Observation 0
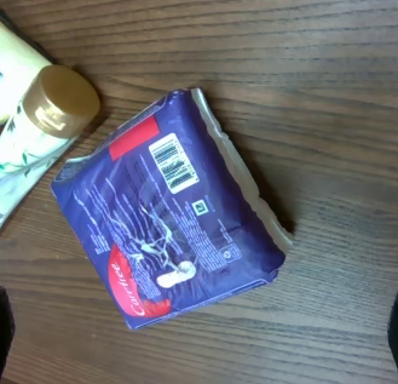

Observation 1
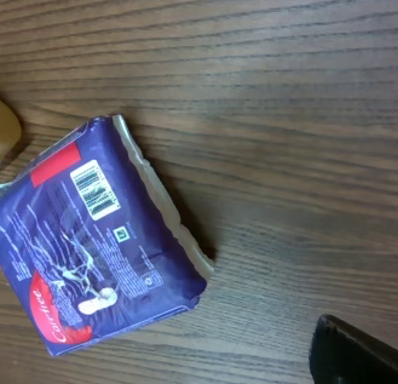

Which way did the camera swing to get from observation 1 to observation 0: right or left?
Left
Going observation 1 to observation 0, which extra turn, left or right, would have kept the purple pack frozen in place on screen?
Right
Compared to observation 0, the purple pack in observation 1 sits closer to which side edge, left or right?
Left
